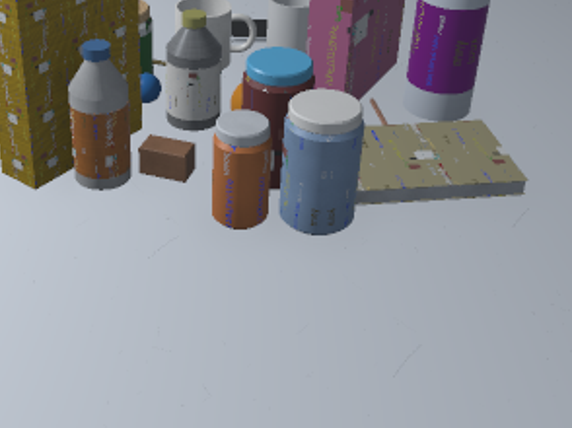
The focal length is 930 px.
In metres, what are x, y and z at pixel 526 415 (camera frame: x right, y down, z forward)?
(0.201, 0.169, 0.815)

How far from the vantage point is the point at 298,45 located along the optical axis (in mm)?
1328

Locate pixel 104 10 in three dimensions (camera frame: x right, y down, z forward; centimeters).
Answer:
(-20.5, -22.9, 102.9)

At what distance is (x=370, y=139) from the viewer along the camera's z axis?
1.144 m

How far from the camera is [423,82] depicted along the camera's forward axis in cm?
120.9

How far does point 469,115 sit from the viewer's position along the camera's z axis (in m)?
1.248

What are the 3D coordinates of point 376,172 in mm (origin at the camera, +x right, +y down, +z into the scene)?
(103, -48, 1082)

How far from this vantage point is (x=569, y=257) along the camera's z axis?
3.290 ft

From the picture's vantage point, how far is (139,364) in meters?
0.830

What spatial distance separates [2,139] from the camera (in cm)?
103.8

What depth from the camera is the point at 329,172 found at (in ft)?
3.134

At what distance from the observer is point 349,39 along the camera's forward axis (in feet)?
3.794
